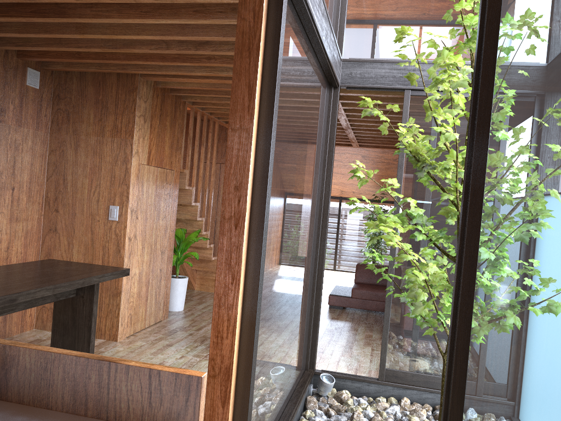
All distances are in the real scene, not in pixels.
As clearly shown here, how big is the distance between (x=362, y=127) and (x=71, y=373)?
5067 millimetres

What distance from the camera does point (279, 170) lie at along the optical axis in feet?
7.69

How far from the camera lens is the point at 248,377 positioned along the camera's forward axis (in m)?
1.88

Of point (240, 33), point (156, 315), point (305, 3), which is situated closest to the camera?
point (240, 33)

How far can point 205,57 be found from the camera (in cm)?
357

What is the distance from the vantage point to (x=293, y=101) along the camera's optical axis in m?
2.52

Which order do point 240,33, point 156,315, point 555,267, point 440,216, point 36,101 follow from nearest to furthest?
point 555,267, point 240,33, point 440,216, point 36,101, point 156,315

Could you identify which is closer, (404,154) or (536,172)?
(536,172)

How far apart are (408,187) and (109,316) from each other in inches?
108

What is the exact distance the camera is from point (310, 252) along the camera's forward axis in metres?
3.57

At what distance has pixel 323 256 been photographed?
3860 millimetres

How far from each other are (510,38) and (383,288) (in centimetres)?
504

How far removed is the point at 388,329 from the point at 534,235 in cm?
227

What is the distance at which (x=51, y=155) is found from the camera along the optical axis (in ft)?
14.2

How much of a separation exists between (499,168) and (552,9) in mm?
559

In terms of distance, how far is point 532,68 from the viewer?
1653mm

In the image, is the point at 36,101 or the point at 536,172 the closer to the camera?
the point at 536,172

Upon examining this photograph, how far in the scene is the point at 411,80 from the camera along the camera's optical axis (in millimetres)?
2671

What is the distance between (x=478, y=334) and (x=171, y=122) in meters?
3.87

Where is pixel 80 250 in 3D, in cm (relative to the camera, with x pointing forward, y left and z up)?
(427, 183, -32)

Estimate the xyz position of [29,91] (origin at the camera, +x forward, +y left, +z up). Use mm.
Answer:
(4055, 2163, 1018)

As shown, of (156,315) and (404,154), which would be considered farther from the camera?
(156,315)

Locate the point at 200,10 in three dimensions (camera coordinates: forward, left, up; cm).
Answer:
(269, 49, 113)
